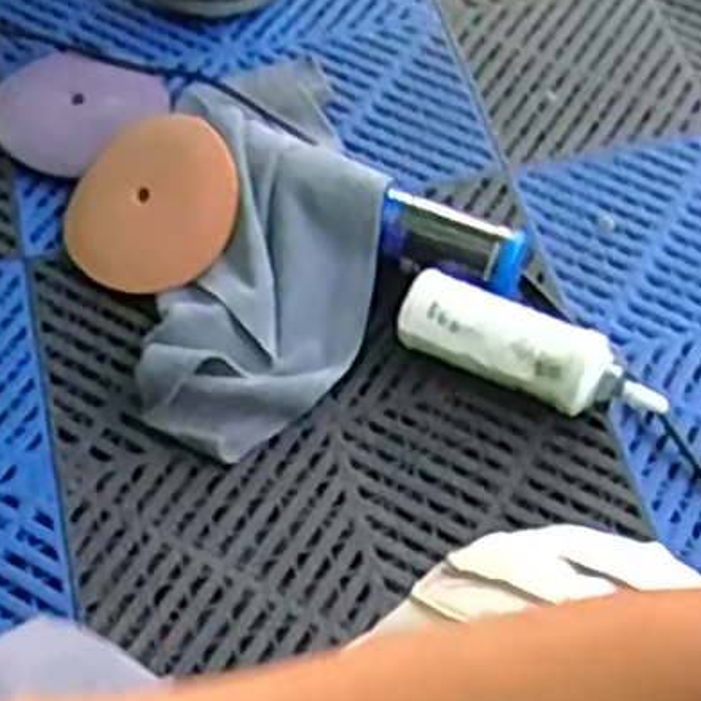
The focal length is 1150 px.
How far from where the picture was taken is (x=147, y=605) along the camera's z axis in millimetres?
785

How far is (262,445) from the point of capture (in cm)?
84.4

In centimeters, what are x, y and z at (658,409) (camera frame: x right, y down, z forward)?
(22.6, 4.3, 82.9)

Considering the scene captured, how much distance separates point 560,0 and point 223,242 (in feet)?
1.505

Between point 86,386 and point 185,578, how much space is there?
0.182 m

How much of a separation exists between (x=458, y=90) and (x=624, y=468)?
40.2 centimetres

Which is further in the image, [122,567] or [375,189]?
[375,189]

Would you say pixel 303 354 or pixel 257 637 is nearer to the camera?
pixel 257 637

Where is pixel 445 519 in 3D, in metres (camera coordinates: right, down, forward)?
(0.068, 0.120, 0.812)

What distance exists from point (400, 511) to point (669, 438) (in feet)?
0.680

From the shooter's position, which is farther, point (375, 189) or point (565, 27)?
point (565, 27)

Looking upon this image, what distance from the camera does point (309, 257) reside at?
0.896 m

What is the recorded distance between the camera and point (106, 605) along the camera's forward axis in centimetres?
78.3

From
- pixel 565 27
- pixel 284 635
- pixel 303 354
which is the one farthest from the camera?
pixel 565 27

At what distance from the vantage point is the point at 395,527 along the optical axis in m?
0.807

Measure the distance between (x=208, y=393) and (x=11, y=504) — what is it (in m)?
0.159

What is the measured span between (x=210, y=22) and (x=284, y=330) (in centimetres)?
38.1

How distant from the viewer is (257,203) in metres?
0.904

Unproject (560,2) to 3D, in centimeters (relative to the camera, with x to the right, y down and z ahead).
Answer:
(20.4, -33.5, 113.5)

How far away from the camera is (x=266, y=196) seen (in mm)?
908

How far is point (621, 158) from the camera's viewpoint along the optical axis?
1008mm

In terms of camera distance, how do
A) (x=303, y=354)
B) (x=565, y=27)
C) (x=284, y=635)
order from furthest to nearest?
(x=565, y=27) > (x=303, y=354) > (x=284, y=635)

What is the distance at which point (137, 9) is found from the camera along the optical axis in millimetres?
1121
